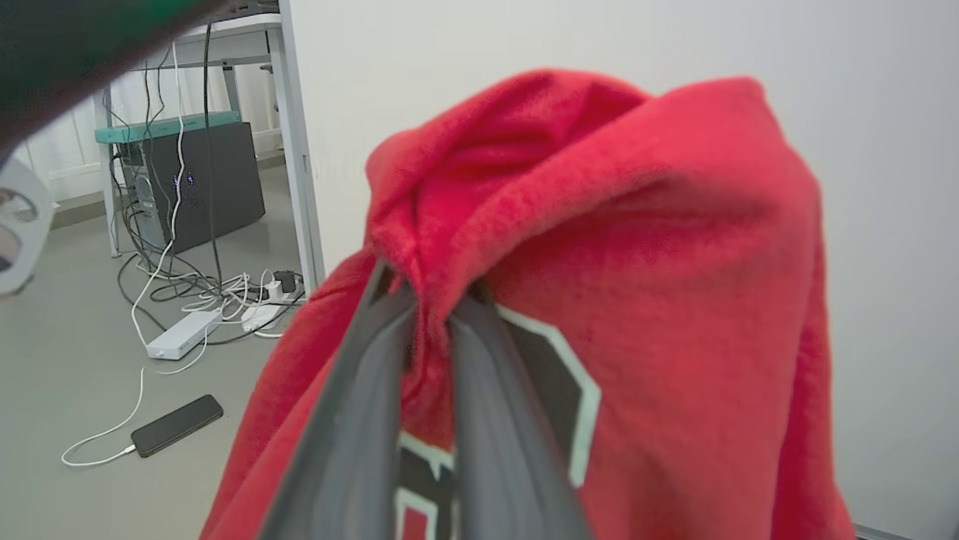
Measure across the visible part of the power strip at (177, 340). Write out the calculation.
Physical span ≈ 20.8 cm
Opposite edges: (154, 358), (219, 310)
Span in the image = √((219 - 154)² + (358 - 310)²) = 81 px
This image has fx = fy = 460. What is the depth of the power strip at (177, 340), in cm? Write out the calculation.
Depth = focal length × physical span / span in the image = 460 × 20.8 / 81 = 118.1 cm
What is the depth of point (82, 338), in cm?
125.6
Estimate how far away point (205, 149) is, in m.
1.836
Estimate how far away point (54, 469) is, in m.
0.828
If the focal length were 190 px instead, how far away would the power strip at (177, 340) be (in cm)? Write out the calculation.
Depth = focal length × physical span / span in the image = 190 × 20.8 / 81 = 48.8 cm
